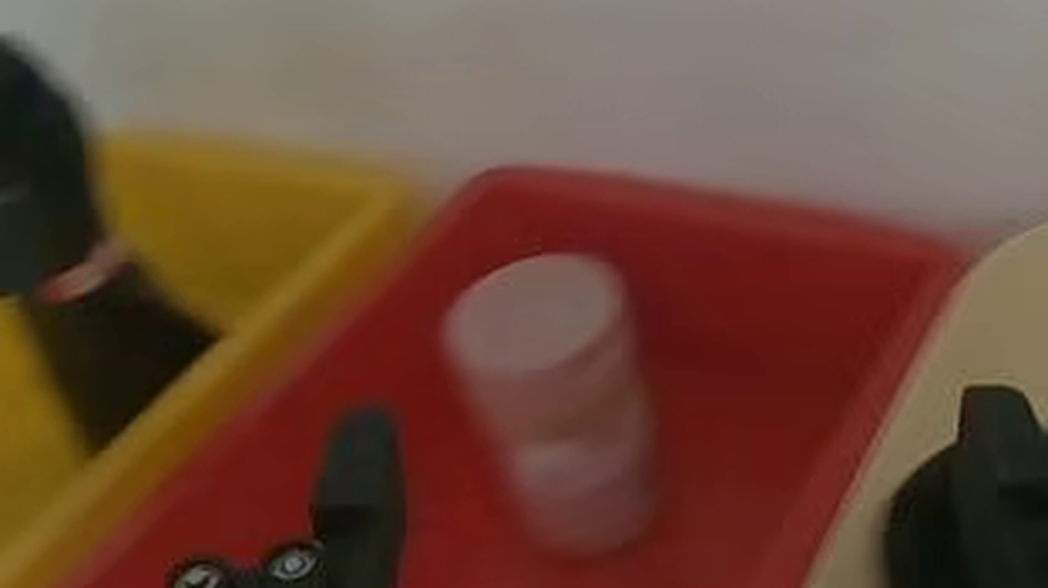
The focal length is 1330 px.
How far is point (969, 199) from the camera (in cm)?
39.4
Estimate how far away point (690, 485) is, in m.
0.413
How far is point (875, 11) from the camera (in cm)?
37.2
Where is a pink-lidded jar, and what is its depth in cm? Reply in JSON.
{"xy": [542, 341], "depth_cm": 36.2}
